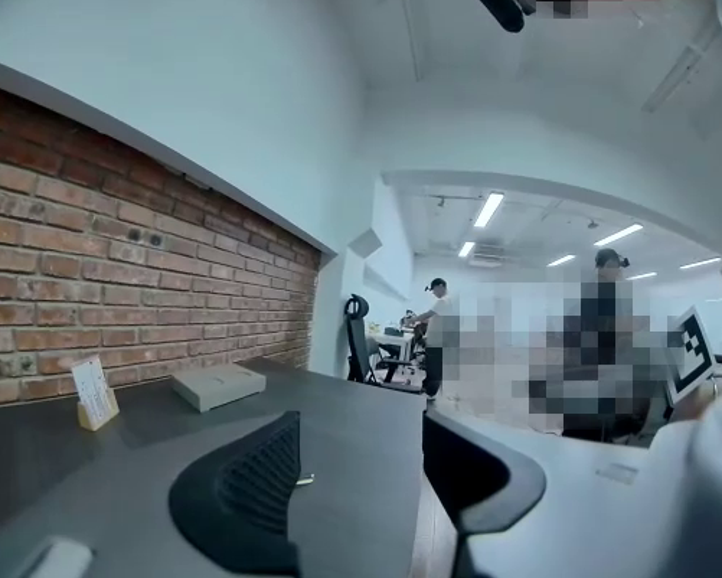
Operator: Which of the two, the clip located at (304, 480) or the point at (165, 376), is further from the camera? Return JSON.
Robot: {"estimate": "point at (165, 376)"}
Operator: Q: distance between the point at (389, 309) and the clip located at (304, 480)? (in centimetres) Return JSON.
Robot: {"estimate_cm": 384.1}
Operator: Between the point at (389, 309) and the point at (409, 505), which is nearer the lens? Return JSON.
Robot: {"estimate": "point at (409, 505)"}
